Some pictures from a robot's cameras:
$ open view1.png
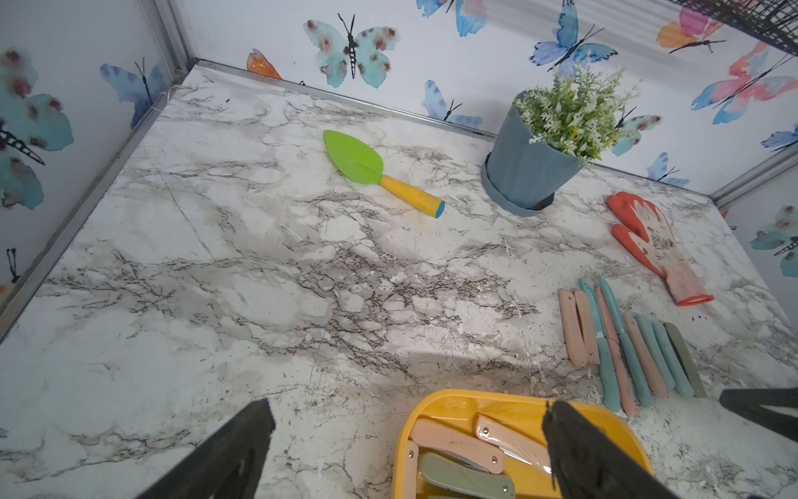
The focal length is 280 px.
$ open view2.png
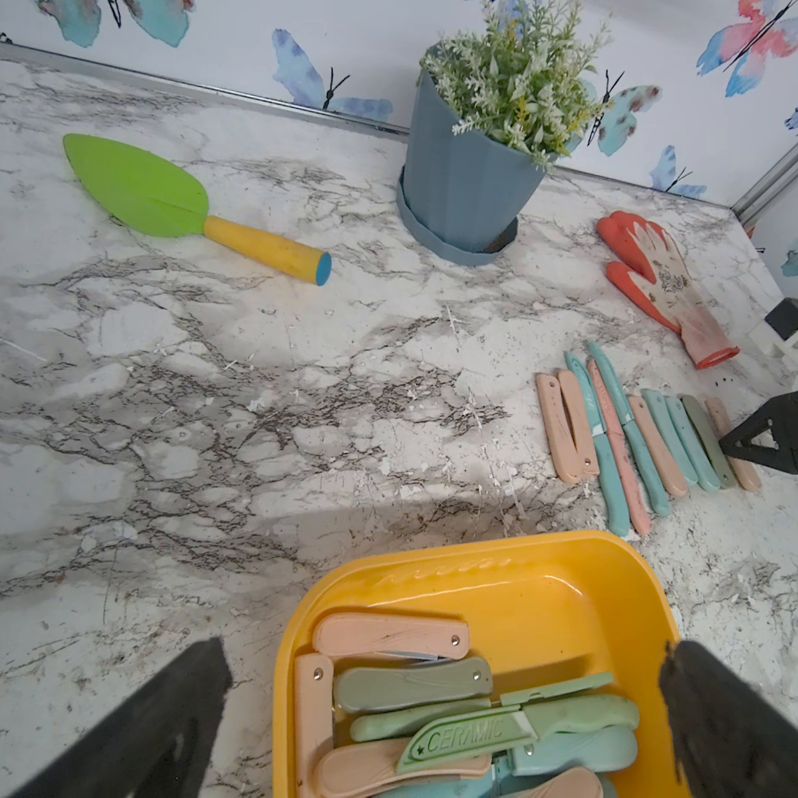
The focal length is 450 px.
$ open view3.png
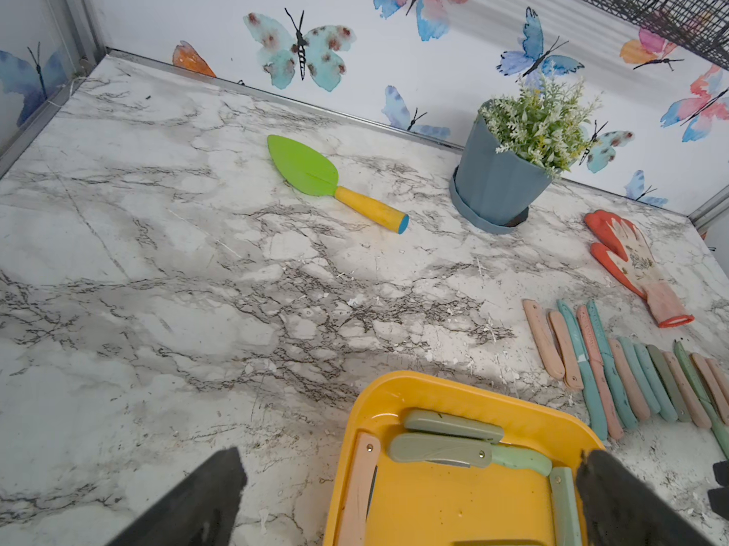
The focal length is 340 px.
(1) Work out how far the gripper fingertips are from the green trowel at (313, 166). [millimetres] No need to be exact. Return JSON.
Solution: {"result_mm": 412}
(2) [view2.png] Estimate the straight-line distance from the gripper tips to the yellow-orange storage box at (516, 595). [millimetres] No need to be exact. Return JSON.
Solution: {"result_mm": 250}
